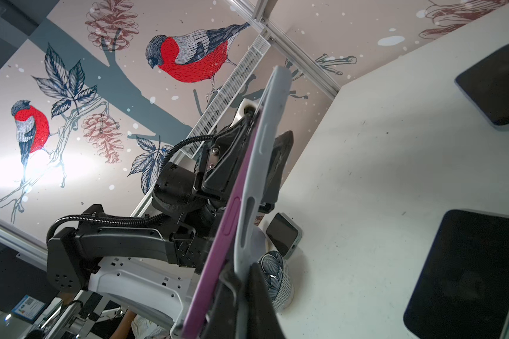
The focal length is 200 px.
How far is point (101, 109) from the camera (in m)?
0.668
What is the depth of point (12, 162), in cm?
61.5
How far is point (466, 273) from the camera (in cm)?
21.1
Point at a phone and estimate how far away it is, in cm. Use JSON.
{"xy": [284, 232], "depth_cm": 52.7}
